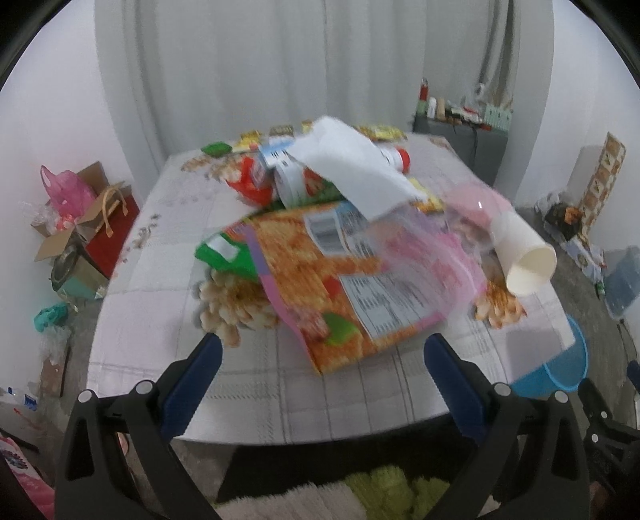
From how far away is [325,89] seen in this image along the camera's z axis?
36.17 inches

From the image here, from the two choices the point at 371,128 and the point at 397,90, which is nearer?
the point at 371,128

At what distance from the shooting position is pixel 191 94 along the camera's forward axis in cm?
82.2

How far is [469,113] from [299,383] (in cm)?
146.1

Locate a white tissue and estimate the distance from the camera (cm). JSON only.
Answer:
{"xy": [351, 171], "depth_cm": 26.8}

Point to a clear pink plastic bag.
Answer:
[424,255]

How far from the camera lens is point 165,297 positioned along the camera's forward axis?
0.255 m

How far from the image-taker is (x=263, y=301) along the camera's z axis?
25.6 cm

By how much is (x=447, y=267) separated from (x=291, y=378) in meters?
0.176

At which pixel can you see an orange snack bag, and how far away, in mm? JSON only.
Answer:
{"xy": [320, 280], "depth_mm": 207}

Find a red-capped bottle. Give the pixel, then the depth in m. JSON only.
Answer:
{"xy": [396, 157], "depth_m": 0.338}

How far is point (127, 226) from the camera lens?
879mm

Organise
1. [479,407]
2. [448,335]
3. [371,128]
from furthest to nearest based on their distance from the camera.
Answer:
[371,128] > [448,335] > [479,407]

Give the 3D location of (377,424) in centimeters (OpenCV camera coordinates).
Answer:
(4.6, 12.8, 17.2)

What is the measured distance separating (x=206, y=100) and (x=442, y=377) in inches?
50.82

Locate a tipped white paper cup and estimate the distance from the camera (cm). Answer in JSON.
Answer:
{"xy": [524, 252], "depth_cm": 19.3}

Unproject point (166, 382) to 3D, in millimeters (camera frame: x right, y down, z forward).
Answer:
(-54, 39, 67)

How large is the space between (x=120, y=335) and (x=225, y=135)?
3.618 feet

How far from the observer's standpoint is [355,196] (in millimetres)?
258

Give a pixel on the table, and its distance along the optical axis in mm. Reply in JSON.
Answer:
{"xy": [168, 328], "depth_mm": 233}

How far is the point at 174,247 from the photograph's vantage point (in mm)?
298

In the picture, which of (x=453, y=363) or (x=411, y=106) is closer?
(x=453, y=363)

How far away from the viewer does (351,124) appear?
3.256ft
